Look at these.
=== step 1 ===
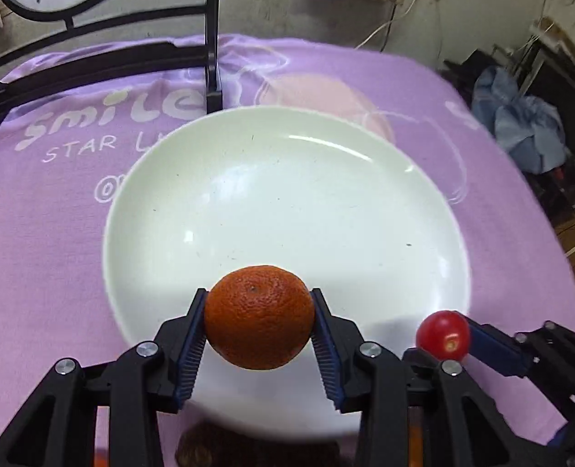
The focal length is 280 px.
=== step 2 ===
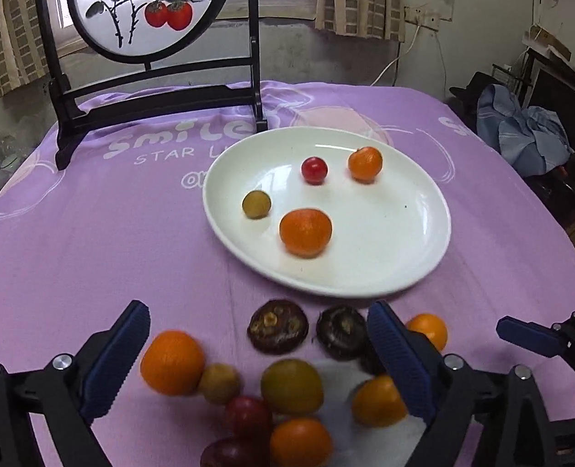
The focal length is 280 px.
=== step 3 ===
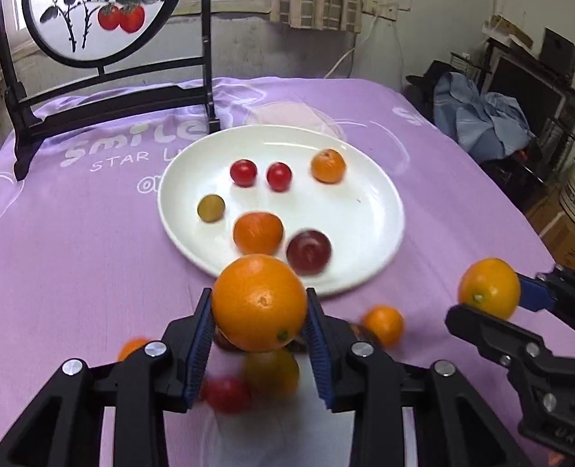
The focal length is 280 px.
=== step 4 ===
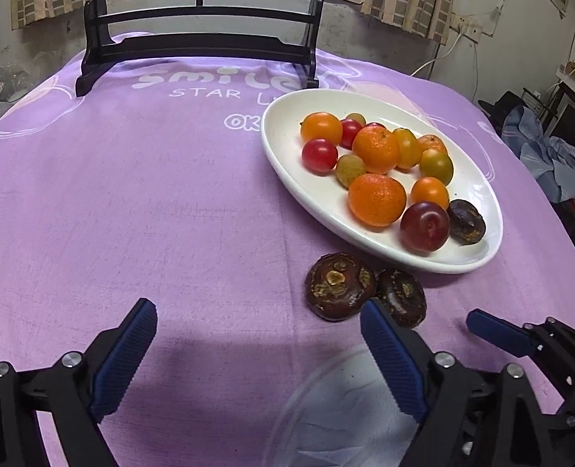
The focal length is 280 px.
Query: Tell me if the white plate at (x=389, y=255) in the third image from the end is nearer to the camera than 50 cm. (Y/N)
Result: Y.
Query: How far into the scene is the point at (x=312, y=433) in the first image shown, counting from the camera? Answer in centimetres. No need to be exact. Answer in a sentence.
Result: The camera sees the point at (x=312, y=433) in the first image shown at a depth of 11 cm.
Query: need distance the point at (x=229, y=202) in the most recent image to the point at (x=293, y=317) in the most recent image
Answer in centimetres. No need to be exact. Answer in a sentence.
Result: The distance separating the point at (x=229, y=202) in the most recent image and the point at (x=293, y=317) in the most recent image is roughly 10 cm.
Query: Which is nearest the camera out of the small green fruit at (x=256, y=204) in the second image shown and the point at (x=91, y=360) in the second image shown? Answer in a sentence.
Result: Comparing how far the small green fruit at (x=256, y=204) in the second image shown and the point at (x=91, y=360) in the second image shown are from the camera, the nearer is the point at (x=91, y=360) in the second image shown.
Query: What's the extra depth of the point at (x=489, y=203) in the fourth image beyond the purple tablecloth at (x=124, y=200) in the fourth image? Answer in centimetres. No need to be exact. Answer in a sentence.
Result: Relative to the camera, the point at (x=489, y=203) in the fourth image is deeper than the purple tablecloth at (x=124, y=200) in the fourth image by 5 cm.
